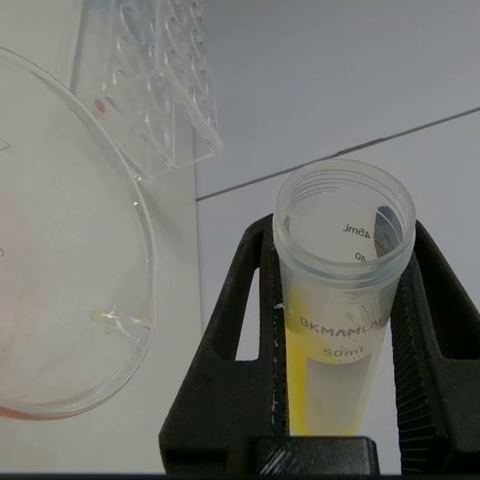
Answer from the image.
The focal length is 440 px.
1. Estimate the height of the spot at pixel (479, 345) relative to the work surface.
~184 millimeters.
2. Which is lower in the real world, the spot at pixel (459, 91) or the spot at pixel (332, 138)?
The spot at pixel (332, 138).
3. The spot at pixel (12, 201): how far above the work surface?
~0 millimeters.
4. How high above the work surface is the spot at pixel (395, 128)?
~206 millimeters.
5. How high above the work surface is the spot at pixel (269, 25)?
~107 millimeters.
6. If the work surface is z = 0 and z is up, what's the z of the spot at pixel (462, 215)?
~233 millimeters.
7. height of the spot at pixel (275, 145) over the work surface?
~93 millimeters.
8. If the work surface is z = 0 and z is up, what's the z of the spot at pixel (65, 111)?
~0 millimeters.
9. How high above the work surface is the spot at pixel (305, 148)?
~121 millimeters.
